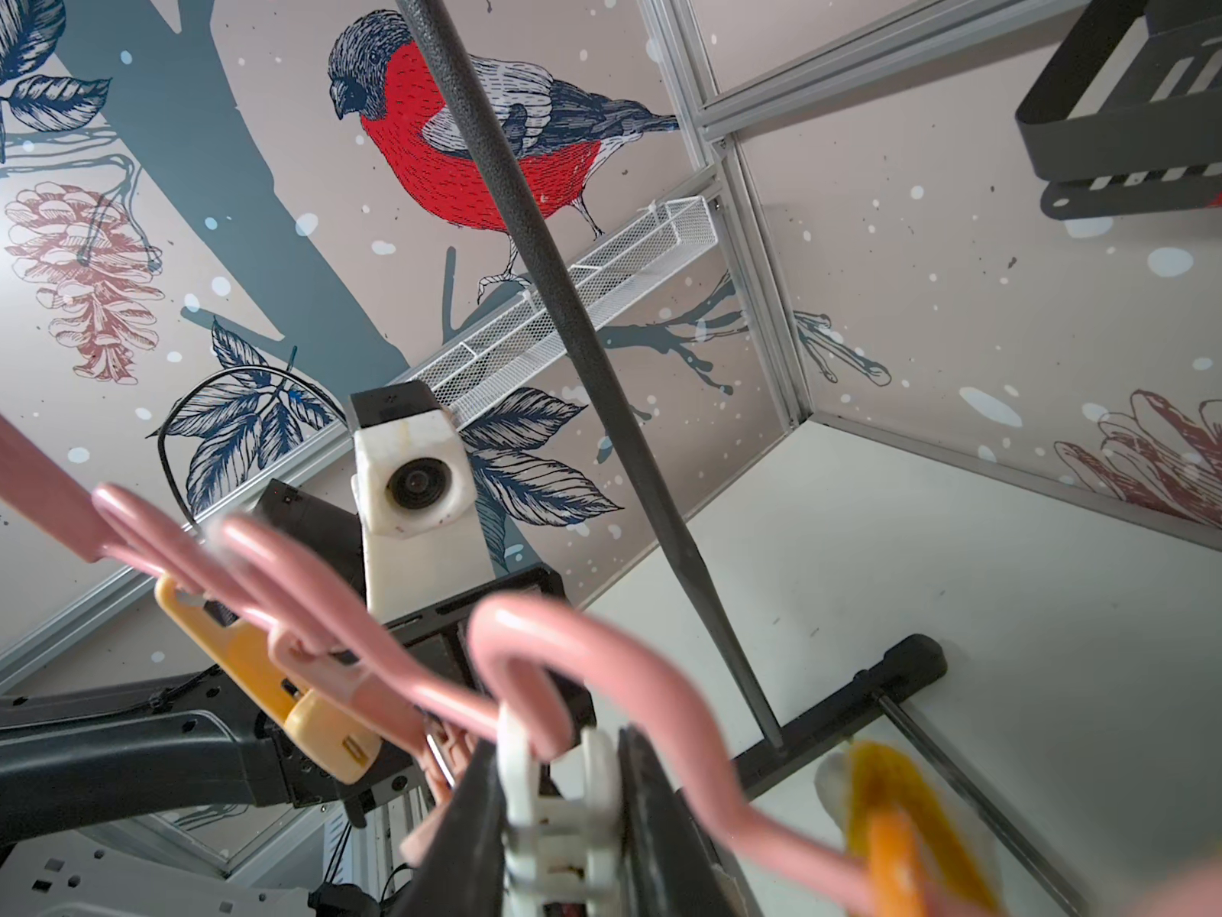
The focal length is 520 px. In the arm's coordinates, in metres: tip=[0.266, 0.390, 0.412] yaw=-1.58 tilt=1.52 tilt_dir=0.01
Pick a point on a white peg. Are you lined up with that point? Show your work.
White peg: pixel (557, 824)
Where the gripper would land if lowered straight down: (561, 747)
Error right in the image: about 0.003 m
Error up in the image: about -0.015 m
Image right, in the arm's axes = (cos(yaw), sin(yaw)) = (cos(-1.58), sin(-1.58)) = (-0.009, -1.000)
Image up, in the arm's axes = (-sin(yaw), cos(yaw)) = (1.000, -0.009)
Move = error right * image right + error up * image up = 0.003 * (-0.009, -1.000) + (-0.015) * (1.000, -0.009) = (-0.015, -0.003) m
Goal = tip + move = (0.266, 0.390) + (-0.015, -0.003) = (0.251, 0.387) m
Length of the move = sqrt((-0.015)^2 + (-0.003)^2) = 0.015 m
Lined up (within 0.02 m)? 0.015 < 0.02, so yes
